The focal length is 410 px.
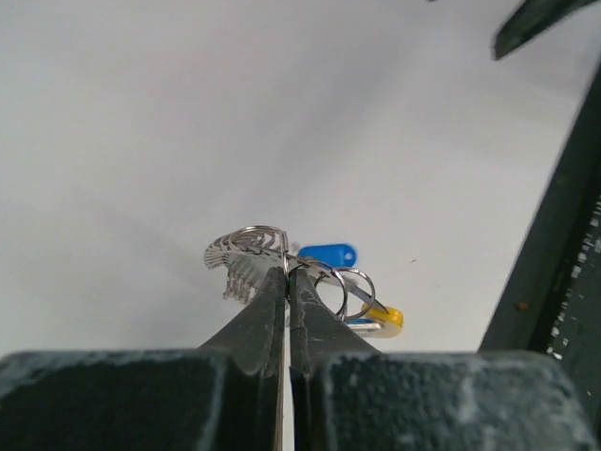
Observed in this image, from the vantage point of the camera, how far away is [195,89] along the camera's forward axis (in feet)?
1.41

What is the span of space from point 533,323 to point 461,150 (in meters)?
0.16

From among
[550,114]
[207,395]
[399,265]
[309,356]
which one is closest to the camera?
[207,395]

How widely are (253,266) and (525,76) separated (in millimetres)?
386

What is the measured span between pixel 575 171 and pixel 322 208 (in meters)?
0.23

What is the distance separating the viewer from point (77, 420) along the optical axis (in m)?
0.03

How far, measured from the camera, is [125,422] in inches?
1.17

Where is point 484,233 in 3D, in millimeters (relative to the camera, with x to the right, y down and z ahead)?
(150, 6, 334)

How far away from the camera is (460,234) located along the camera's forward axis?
0.34 m

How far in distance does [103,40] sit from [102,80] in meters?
0.07

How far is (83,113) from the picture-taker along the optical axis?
428 millimetres

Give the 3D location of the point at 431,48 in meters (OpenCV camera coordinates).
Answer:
(0.137, -0.185, 0.431)

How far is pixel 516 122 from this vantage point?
0.38m

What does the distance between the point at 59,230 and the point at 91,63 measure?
214 millimetres

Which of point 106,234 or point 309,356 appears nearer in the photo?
point 309,356

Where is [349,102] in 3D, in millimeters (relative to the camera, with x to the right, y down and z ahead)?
(49, -122, 407)

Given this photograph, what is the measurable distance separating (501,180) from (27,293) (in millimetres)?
417

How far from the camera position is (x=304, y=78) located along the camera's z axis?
426mm

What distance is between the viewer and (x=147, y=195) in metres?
0.38

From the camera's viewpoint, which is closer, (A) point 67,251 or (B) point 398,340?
(B) point 398,340

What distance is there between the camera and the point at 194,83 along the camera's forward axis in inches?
17.14

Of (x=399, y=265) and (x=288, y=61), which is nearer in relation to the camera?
(x=399, y=265)

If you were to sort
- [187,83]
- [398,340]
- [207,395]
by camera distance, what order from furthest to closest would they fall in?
[187,83]
[398,340]
[207,395]
